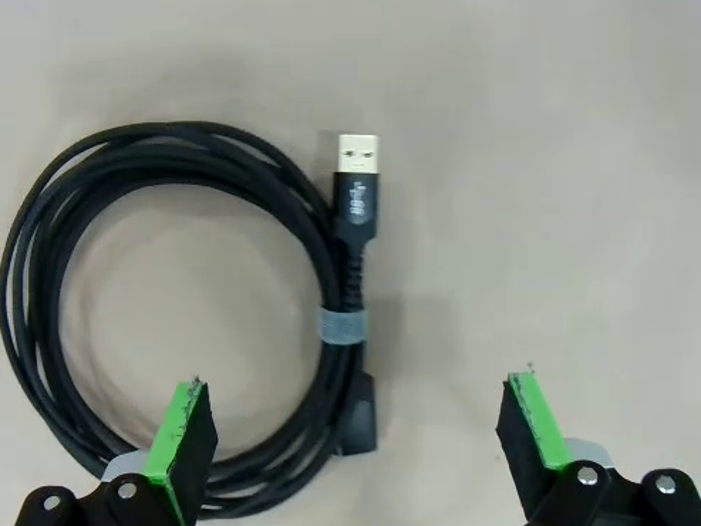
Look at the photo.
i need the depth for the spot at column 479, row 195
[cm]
In camera coordinates, the spot at column 479, row 195 has a depth of 18 cm.
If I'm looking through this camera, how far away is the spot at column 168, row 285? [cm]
The camera depth at the spot at column 168, row 285 is 19 cm.
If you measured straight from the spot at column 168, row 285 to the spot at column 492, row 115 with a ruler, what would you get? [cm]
The actual distance between the spot at column 168, row 285 and the spot at column 492, row 115 is close to 14 cm.
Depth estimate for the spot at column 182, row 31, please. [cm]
The estimated depth of the spot at column 182, row 31 from the camera is 18 cm.
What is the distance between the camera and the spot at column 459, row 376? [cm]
The camera sees the spot at column 459, row 376 at a depth of 19 cm.
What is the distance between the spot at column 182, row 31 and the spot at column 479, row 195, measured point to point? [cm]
Going straight from the spot at column 182, row 31 to the spot at column 479, row 195 covers 13 cm.
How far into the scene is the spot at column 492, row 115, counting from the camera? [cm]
The spot at column 492, row 115 lies at roughly 18 cm from the camera.
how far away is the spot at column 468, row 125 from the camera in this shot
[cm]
The distance from the camera to the spot at column 468, row 125 is 18 cm.
